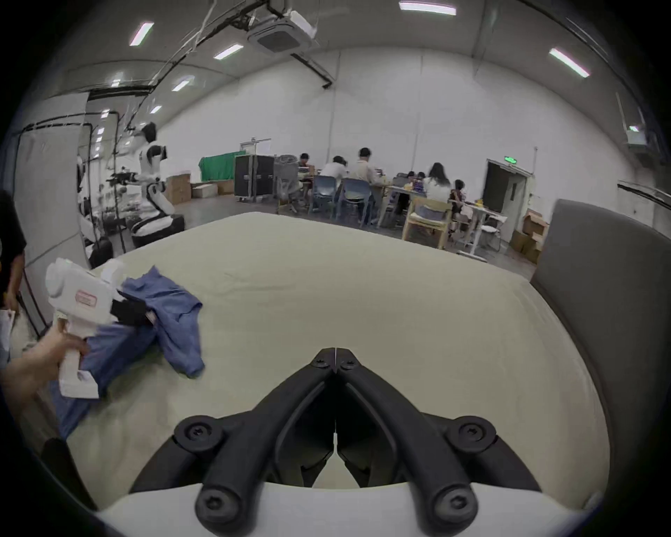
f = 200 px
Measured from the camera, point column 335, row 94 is 181.0 inches away.
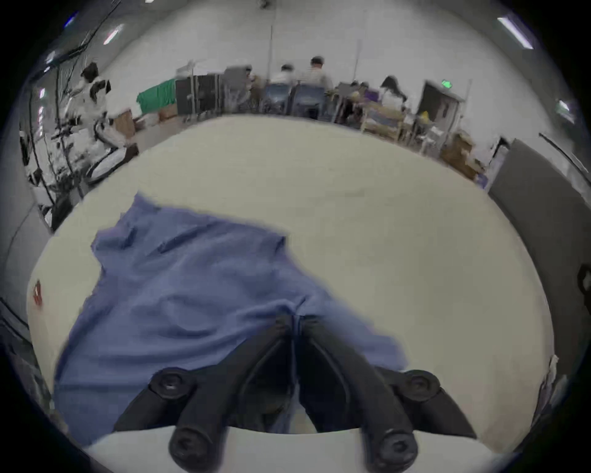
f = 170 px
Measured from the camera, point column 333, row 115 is 103.0 inches away.
